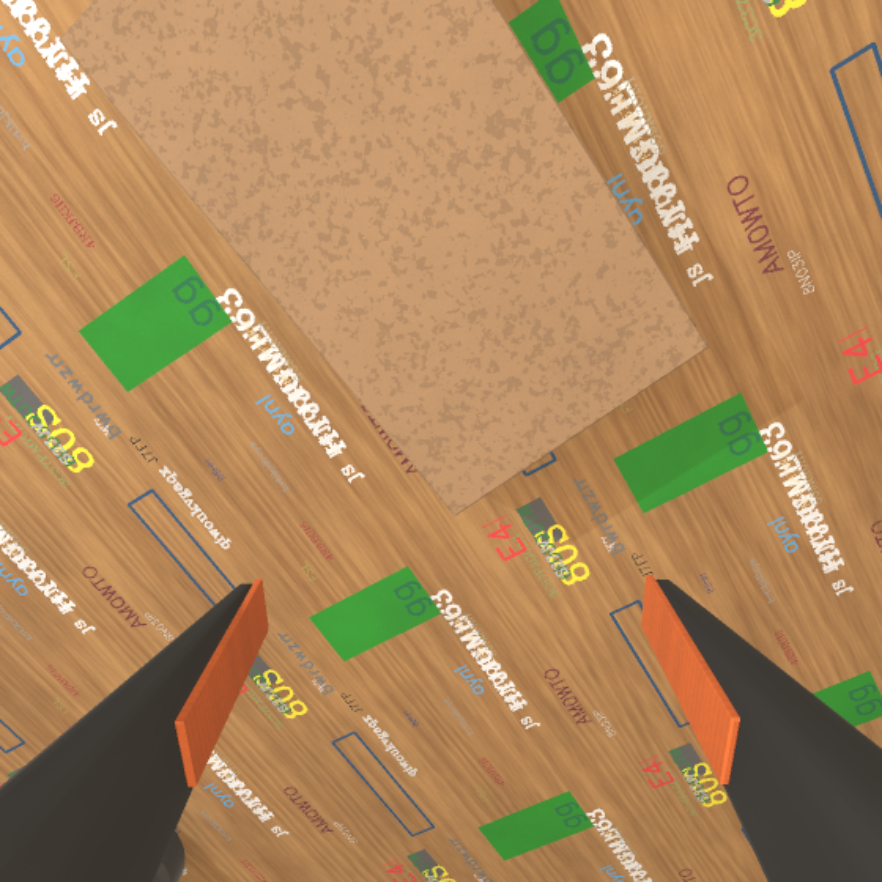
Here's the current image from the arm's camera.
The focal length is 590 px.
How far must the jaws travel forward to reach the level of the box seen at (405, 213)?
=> about 4.3in
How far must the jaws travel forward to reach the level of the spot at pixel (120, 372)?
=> about 5.9in
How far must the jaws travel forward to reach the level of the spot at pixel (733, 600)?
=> about 5.8in
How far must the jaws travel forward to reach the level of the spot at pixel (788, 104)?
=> about 5.6in
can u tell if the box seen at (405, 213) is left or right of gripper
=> left
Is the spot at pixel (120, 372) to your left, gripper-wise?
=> yes
